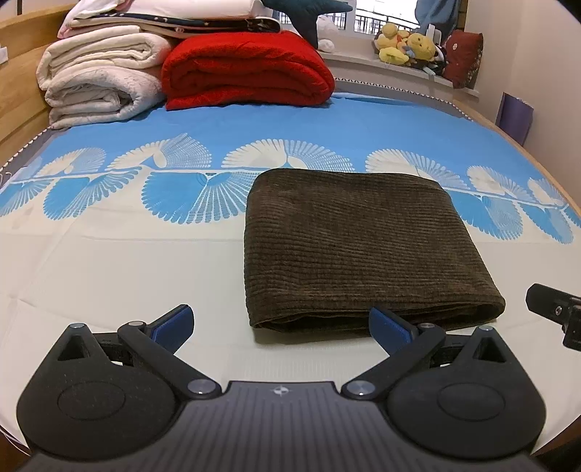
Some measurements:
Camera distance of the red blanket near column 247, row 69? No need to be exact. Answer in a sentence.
The depth of the red blanket near column 247, row 69 is 28 in.
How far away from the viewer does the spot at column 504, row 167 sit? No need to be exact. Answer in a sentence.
The spot at column 504, row 167 appears at a camera distance of 26 in.
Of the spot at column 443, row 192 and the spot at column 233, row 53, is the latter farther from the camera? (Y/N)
Y
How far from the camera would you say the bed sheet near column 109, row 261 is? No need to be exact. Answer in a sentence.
From where the picture was taken, the bed sheet near column 109, row 261 is about 13 in away.
